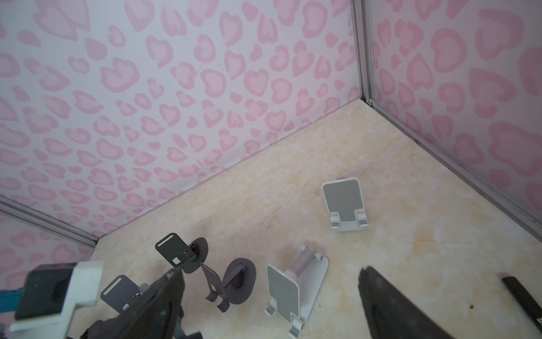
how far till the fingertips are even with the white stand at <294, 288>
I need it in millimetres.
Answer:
112 millimetres.
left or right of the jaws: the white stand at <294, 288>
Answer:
Right.
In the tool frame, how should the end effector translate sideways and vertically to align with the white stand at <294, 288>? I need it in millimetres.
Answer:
Right by 39 millimetres, then down by 181 millimetres.
